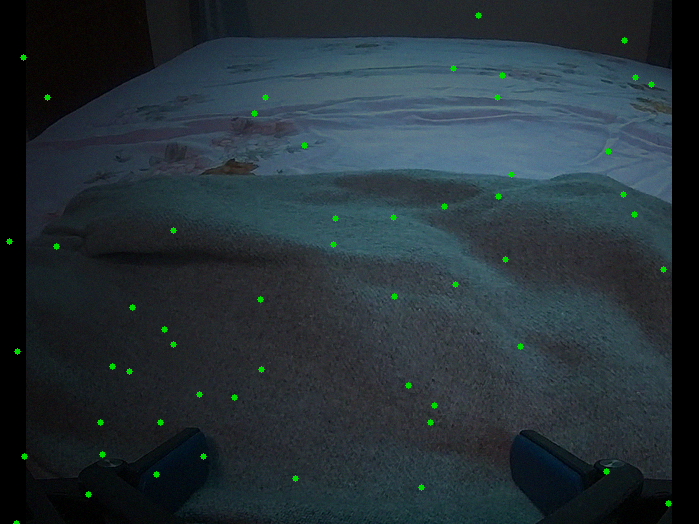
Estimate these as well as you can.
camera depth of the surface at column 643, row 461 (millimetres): 107
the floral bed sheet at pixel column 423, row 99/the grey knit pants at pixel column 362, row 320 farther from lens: floral bed sheet
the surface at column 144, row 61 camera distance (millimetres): 1504
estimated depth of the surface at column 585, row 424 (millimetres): 121
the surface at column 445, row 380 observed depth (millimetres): 141
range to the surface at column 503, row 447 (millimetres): 121
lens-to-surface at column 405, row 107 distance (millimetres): 423
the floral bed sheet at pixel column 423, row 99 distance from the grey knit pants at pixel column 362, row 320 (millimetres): 345
